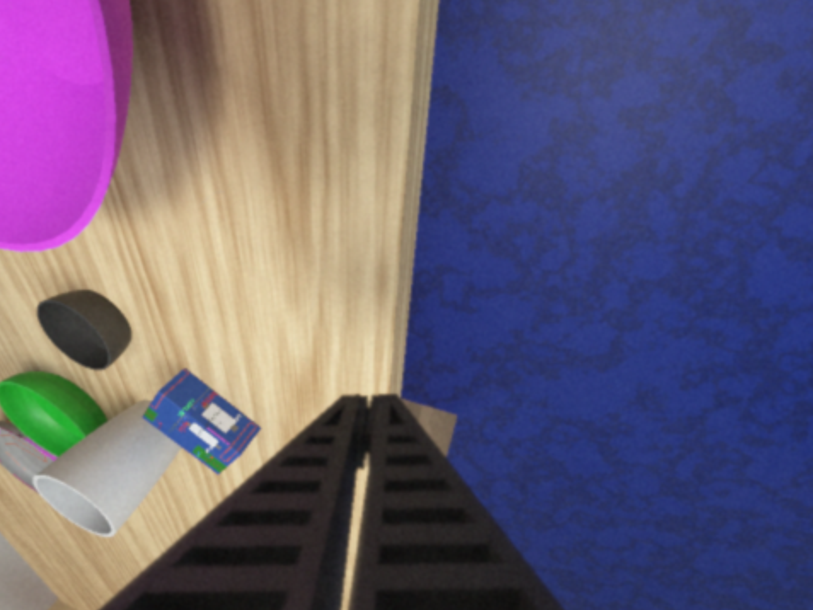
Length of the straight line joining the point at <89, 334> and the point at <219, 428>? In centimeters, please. 11.3
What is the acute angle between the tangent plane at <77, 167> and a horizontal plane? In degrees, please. 48
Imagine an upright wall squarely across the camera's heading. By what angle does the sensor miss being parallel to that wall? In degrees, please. 53
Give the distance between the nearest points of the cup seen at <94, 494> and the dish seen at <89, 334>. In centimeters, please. 4.3
